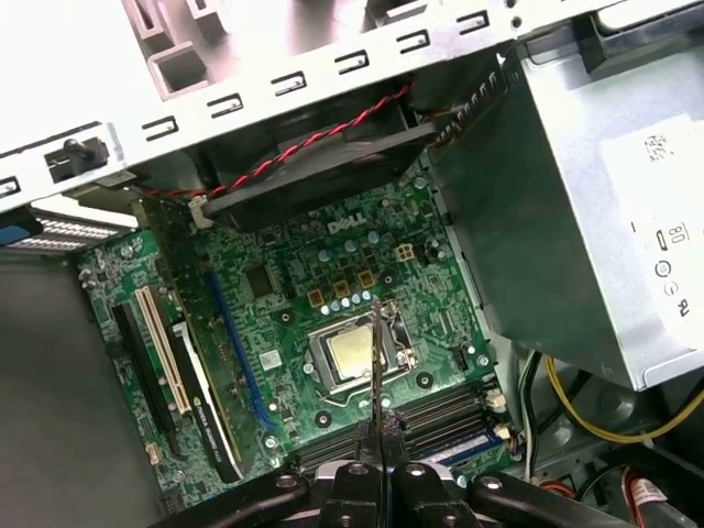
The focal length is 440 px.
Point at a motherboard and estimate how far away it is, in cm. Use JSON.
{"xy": [238, 332], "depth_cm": 29.5}
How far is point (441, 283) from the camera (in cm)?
30.4
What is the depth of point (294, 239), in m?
0.30
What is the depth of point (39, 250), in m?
0.25
